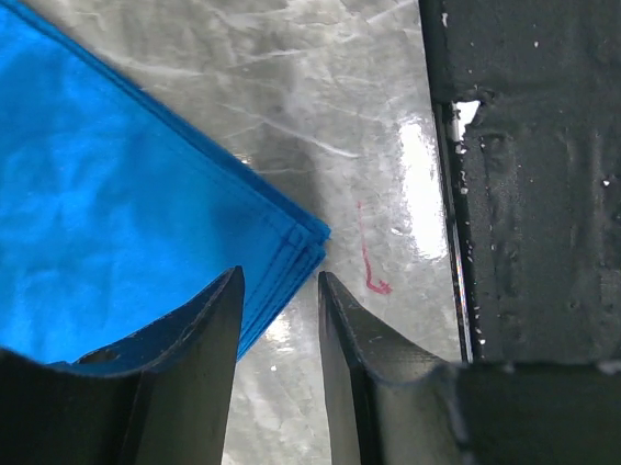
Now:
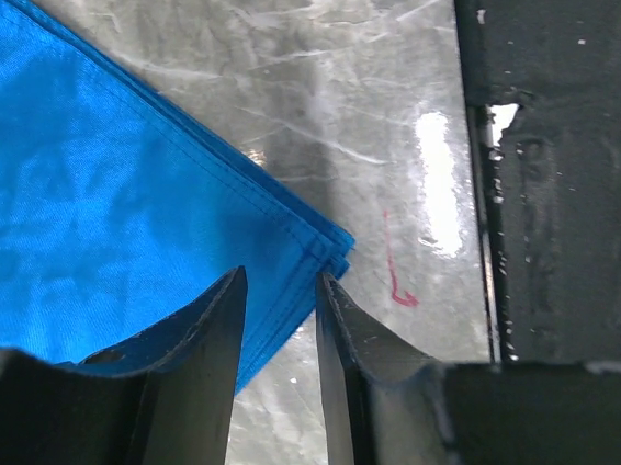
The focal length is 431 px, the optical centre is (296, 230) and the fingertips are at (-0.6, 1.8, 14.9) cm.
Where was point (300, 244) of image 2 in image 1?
[279, 234]
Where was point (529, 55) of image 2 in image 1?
[489, 56]
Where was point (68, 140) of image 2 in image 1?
[54, 135]
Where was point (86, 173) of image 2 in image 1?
[70, 167]
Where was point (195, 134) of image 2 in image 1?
[178, 128]
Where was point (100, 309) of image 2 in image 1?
[84, 301]
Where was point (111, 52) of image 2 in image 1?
[96, 49]
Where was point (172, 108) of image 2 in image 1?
[155, 103]
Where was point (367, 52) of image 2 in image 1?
[339, 51]
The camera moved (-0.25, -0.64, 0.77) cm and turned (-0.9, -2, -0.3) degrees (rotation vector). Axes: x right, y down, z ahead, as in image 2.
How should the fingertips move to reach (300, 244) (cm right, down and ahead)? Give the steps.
Same point in image 1: (279, 234)
Lens distortion: small
Corrected for the turn = (279, 234) rotated by (0.9, 2, 0.3) degrees = (294, 227)
Shift in y = 227 - 244 = -17 px
Pixels from centre = 227 - 230 = -3 px
Depth = (focal length × move down - pixels from centre × move ahead) / shift = (431 × (-0.64) - (-3) × 0.77) / (-17) = (-275.84 - (-2.31)) / (-17) = -273.53 / (-17) = 16.1 cm
Right of the camera = (x - centre x) × depth / focal length = (300 - 296) × 16.1 / 431 = 0.1 cm
Down from the camera = (y - centre y) × depth / focal length = (244 - 230) × 16.1 / 431 = 0.5 cm
Offset = (right, down, depth) - fingertips = (0.1, 0.5, 16.1) - (-0.6, 1.8, 14.9) = (0.7, -1.3, 1.2) cm
Between the fingers? no
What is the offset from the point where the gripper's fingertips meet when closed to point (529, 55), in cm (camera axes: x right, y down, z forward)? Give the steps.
Same point in image 1: (489, 56)
Lens distortion: small
Corrected for the turn = (489, 56) rotated by (0.9, 2, 0.3) degrees = (510, 46)
Shift in x = 510 - 529 = -19 px
Pixels from centre = 510 - 296 = 214 px
Depth = (focal length × move right - pixels from centre × move ahead) / shift = (431 × (-0.25) - 214 × 0.77) / (-19) = (-107.75 - 164.78) / (-19) = -272.53 / (-19) = 14.3 cm
Right of the camera = (x - centre x) × depth / focal length = (529 - 296) × 14.3 / 431 = 7.7 cm
Down from the camera = (y - centre y) × depth / focal length = (55 - 230) × 14.3 / 431 = -5.8 cm
Offset = (right, down, depth) - fingertips = (7.7, -5.8, 14.3) - (-0.6, 1.8, 14.9) = (8.3, -7.6, -0.6) cm
Between the fingers? no
